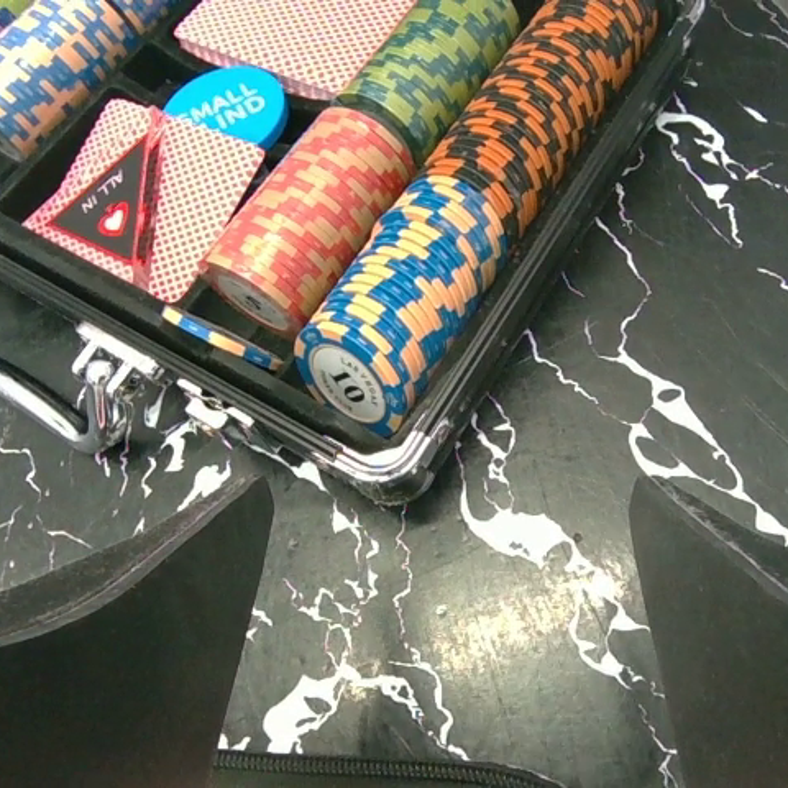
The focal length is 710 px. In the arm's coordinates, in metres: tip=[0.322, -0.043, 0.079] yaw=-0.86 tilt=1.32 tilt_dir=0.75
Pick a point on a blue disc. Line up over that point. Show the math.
Blue disc: pixel (230, 99)
Going straight down, the gripper lands at: (480, 568)
Gap right in the image ≈ -0.091 m
Gap up in the image ≈ 0.170 m
Image right, in the arm's axes = (cos(yaw), sin(yaw)) = (cos(-0.86), sin(-0.86)) = (0.652, -0.758)
Image up, in the arm's axes = (-sin(yaw), cos(yaw)) = (0.758, 0.652)
Move = gap right × image right + gap up × image up = -0.091 × (0.652, -0.758) + 0.170 × (0.758, 0.652) = (0.070, 0.180) m
New position = tip + move = (0.322, -0.043) + (0.070, 0.180) = (0.392, 0.137) m
Distance to move = √(0.070² + 0.180²) = 0.193 m
Lined up before moving (within 0.02 m)? 0.193 ≥ 0.02, so no
